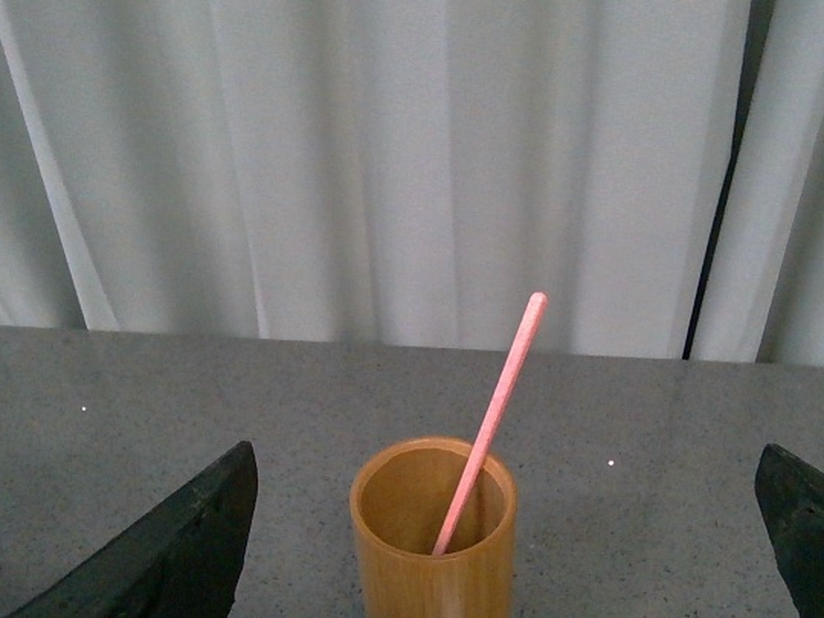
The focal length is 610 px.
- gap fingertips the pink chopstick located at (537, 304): 7.7 inches
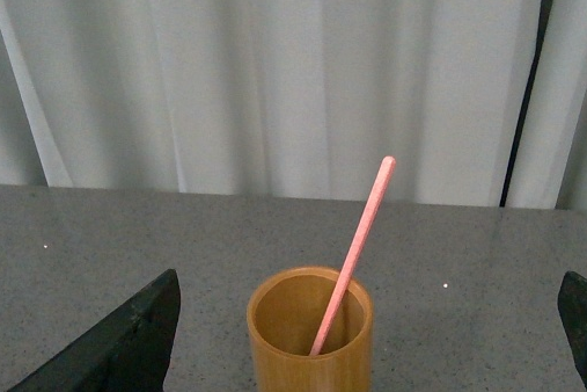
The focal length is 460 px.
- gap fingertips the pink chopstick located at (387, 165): 7.7 inches
